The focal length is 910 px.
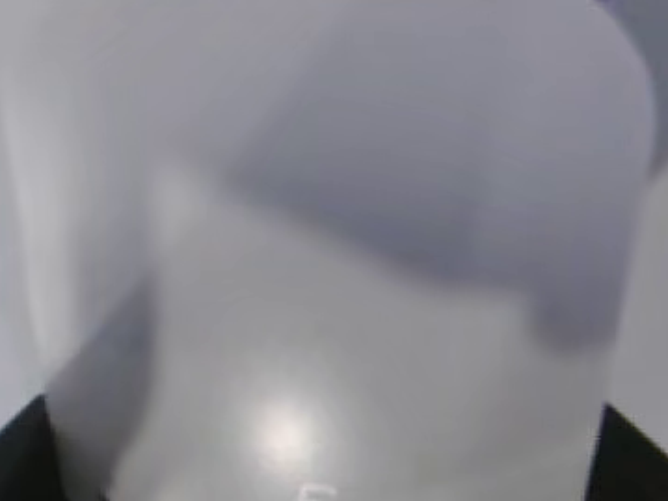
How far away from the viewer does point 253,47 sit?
0.08 metres

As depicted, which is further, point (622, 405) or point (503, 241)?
point (622, 405)

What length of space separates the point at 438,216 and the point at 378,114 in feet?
0.04

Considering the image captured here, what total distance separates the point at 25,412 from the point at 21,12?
0.05 m

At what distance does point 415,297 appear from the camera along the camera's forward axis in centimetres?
9.3

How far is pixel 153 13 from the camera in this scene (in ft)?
0.27

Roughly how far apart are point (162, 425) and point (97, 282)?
18 millimetres

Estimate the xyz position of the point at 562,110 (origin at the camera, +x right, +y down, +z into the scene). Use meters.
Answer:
(0.021, -0.013, 0.085)

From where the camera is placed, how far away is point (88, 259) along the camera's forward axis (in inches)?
3.67

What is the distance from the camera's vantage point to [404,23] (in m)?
0.08

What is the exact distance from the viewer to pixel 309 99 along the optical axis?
0.279ft

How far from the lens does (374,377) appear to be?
96mm

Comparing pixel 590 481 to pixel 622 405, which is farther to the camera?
pixel 622 405

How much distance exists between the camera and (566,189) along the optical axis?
88 mm

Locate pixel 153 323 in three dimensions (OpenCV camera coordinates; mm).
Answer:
(-19, 8, 96)

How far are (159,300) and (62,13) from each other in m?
0.03

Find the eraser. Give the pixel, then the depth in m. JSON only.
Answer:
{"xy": [328, 313], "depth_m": 0.094}
